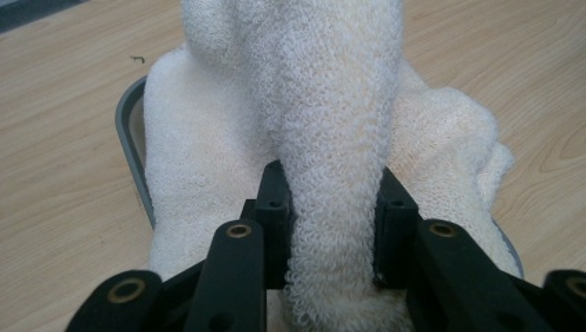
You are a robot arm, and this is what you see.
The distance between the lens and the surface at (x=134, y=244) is 0.274 m.
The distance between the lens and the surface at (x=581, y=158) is 0.303 m.
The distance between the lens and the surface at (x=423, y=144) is 0.118 m.
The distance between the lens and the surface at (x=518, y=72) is 0.341 m.
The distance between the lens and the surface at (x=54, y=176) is 0.297 m.
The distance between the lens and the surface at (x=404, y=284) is 0.082 m.
